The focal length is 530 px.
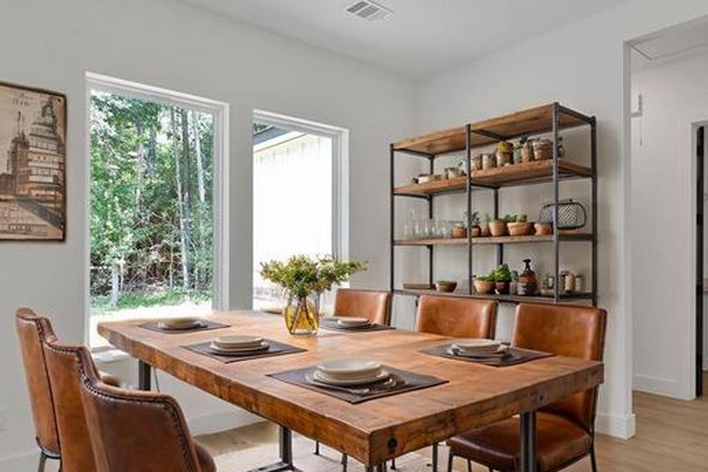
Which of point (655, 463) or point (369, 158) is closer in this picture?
point (655, 463)

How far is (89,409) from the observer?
1063 mm

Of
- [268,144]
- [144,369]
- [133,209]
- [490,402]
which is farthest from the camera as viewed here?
[268,144]

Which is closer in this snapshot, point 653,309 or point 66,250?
point 66,250

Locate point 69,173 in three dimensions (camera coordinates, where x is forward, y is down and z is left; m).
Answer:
(3.28, -0.34, 1.57)

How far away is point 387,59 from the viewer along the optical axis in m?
4.58

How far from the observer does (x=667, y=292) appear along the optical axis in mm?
4069

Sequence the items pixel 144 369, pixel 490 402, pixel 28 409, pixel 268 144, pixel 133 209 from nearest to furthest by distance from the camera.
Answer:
pixel 490 402, pixel 144 369, pixel 28 409, pixel 133 209, pixel 268 144

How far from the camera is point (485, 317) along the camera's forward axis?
96.2 inches

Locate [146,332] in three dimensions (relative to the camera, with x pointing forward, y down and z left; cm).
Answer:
(250, 44, 90)

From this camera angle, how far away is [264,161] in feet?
13.9

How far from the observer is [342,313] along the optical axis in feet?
10.9

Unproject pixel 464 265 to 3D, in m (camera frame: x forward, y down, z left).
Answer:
(4.43, 0.26, -0.97)

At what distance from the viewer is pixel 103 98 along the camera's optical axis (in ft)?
11.8

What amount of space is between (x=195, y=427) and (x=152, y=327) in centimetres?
123

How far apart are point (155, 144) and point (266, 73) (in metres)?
0.96

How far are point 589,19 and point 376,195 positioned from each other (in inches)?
86.5

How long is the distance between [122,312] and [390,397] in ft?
8.95

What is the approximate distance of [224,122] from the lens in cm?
391

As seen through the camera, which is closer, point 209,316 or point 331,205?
point 209,316

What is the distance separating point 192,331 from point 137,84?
70.9 inches

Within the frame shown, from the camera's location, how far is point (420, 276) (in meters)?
4.85

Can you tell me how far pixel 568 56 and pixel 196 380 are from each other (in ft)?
10.9
